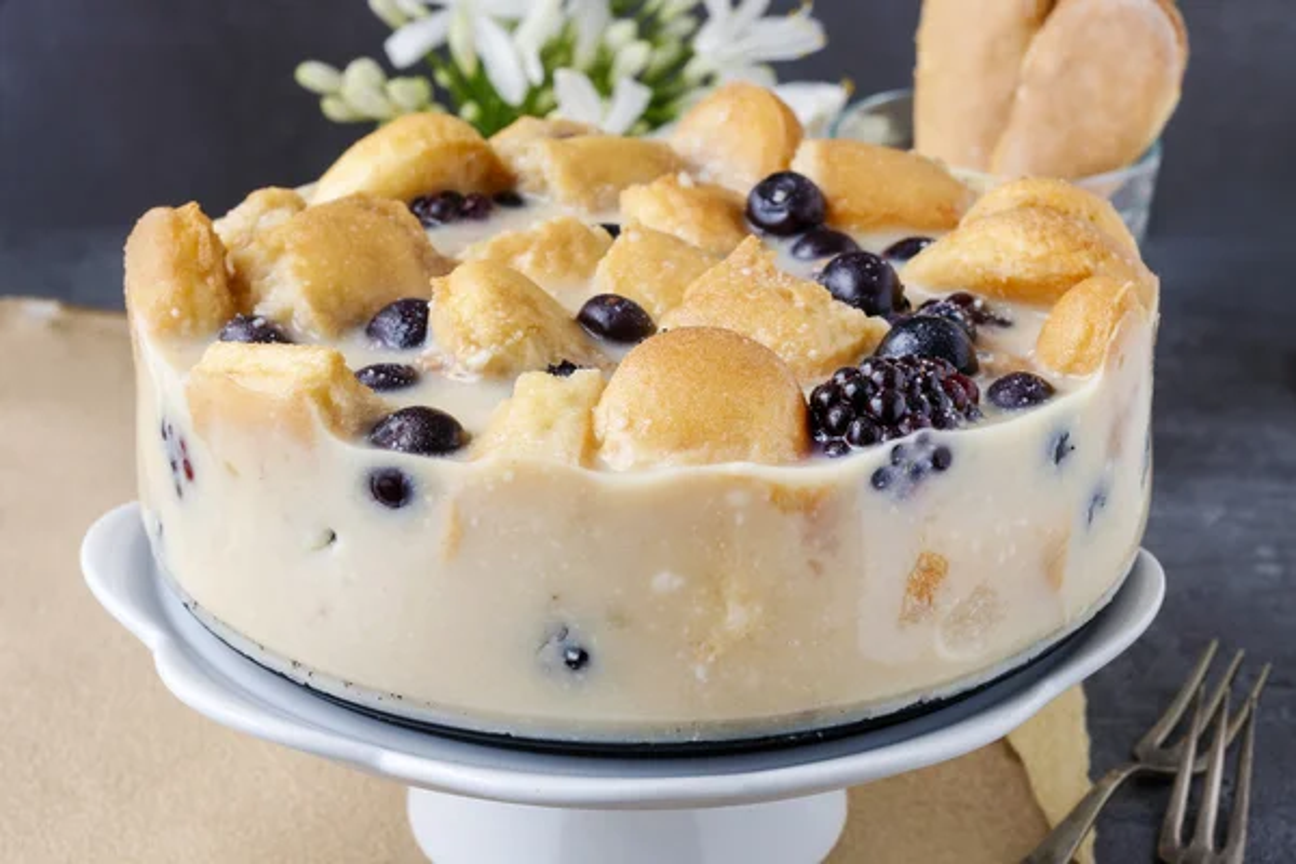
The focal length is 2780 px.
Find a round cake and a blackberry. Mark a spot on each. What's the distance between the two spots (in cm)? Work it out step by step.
Round cake: at (644, 422), depth ≈ 47.6 cm
Blackberry: at (891, 402), depth ≈ 48.0 cm
Difference across the image ≈ 4.3 cm
Depth difference = 48.0 - 47.6 = 0.4 cm
Distance = √(difference across the image² + depth difference²) = √(4.3² + 0.4²) = 4.3 cm
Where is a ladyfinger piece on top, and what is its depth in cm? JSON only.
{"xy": [1024, 258], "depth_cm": 54.0}
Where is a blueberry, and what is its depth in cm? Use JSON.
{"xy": [420, 433], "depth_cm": 48.0}
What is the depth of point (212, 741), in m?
0.623
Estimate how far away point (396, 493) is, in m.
0.477
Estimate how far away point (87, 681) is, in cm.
64.9
